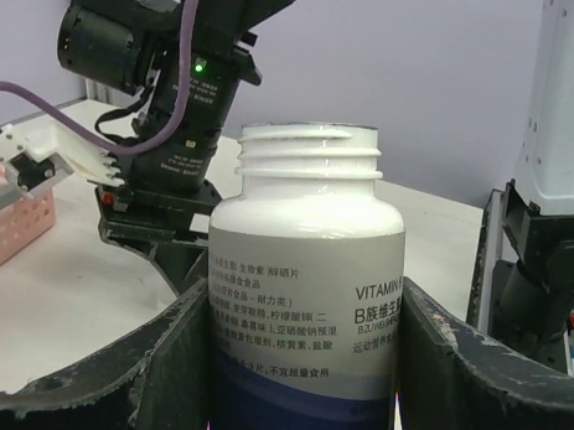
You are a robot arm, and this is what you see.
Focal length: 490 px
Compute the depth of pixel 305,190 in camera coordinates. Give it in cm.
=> Roughly 11 centimeters.
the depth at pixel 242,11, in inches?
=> Roughly 12 inches.
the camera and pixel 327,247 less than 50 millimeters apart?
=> No.
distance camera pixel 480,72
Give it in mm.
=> Roughly 668 millimeters.
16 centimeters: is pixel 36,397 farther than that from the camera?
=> No.
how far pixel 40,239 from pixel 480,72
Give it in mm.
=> Roughly 596 millimeters.
